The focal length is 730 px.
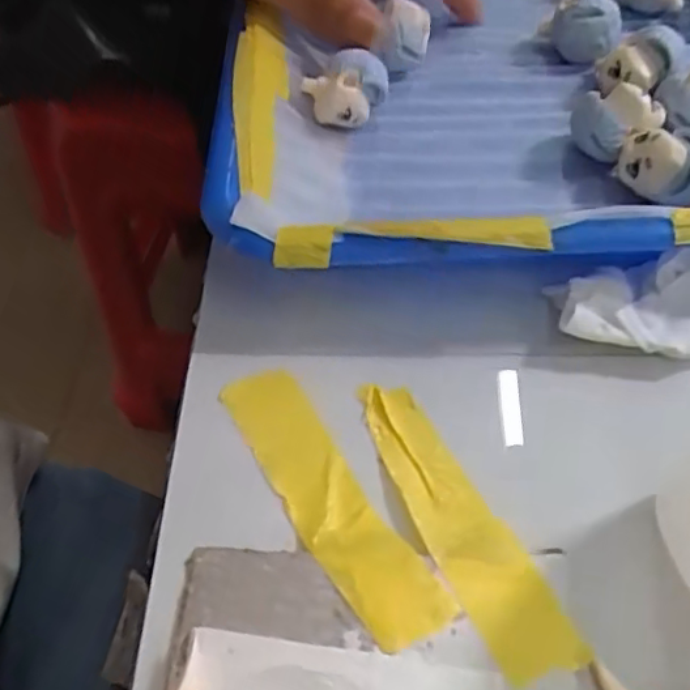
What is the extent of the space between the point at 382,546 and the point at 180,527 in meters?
0.051

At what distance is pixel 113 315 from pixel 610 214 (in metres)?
0.756

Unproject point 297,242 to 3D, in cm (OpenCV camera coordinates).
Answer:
(-1.3, -2.8, 19.7)

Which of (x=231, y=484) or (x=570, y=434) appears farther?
(x=570, y=434)

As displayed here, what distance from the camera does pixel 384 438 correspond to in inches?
7.78

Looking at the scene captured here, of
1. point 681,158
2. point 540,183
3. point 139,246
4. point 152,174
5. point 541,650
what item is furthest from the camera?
point 139,246

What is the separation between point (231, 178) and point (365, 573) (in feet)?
0.383

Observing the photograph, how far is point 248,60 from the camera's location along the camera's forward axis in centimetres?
25.0

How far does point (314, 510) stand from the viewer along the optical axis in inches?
7.32

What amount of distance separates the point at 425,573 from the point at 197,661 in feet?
0.182

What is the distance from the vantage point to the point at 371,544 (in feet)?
0.585

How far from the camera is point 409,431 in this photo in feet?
0.652

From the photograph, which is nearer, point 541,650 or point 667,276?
point 541,650

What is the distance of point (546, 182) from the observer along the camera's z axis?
243mm

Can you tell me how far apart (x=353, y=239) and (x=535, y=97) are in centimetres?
11.4

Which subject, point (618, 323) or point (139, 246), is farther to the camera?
point (139, 246)

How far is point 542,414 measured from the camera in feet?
0.736

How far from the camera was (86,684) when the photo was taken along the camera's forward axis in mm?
301

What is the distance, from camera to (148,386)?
0.927m

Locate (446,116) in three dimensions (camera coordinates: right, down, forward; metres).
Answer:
(0.037, -0.082, 0.265)

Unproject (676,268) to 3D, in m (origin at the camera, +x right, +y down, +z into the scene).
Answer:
(0.094, -0.022, 0.208)

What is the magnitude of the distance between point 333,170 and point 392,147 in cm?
2.6

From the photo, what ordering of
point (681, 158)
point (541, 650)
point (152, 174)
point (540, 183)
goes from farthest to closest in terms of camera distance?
point (152, 174)
point (540, 183)
point (681, 158)
point (541, 650)
